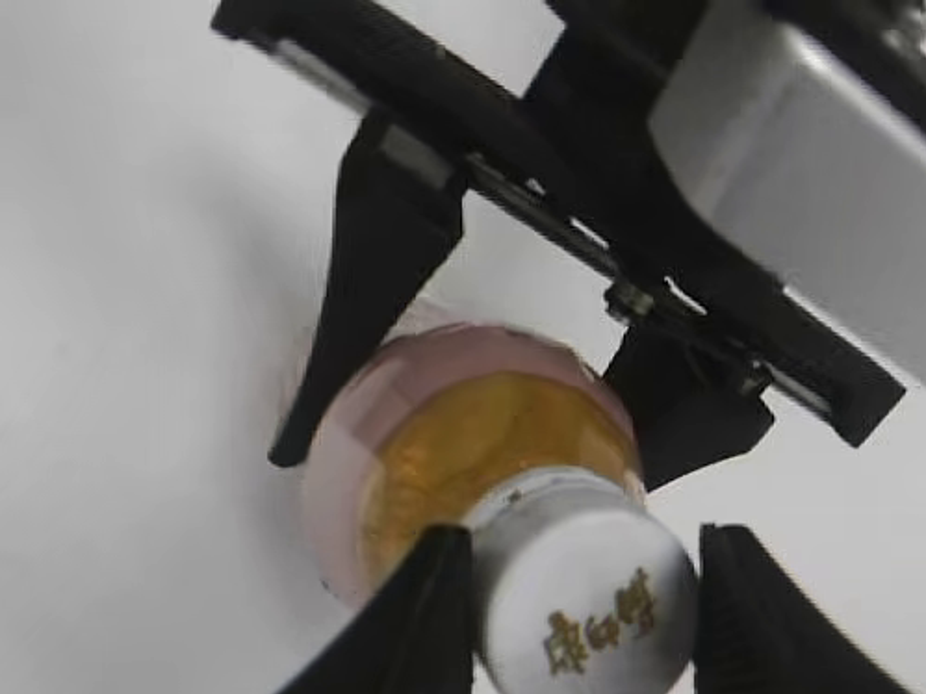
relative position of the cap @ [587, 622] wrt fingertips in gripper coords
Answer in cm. Left: 0.0 cm, down: 0.0 cm, back: 0.4 cm.
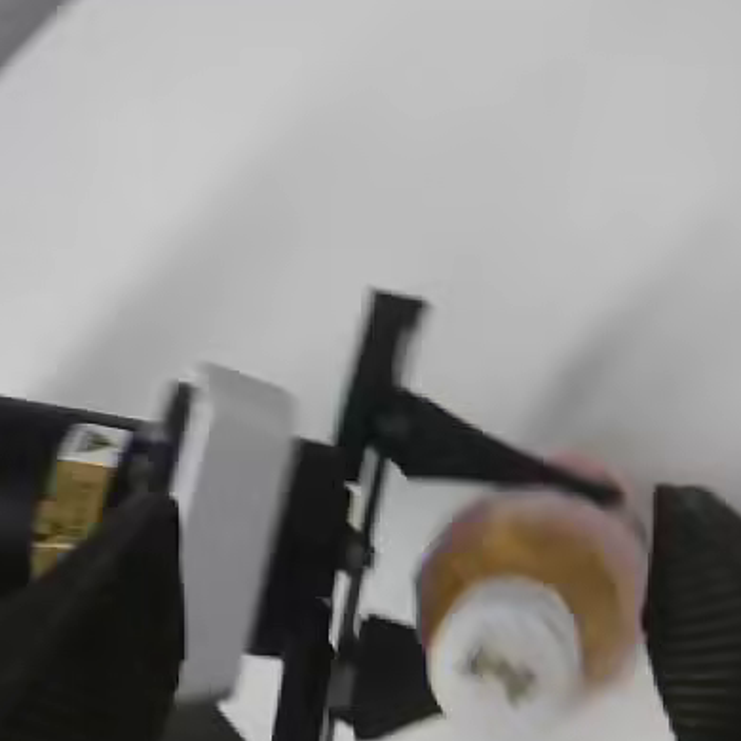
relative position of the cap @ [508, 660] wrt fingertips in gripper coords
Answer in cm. Right: 2.0 cm, down: 6.5 cm, forward: 5.4 cm.
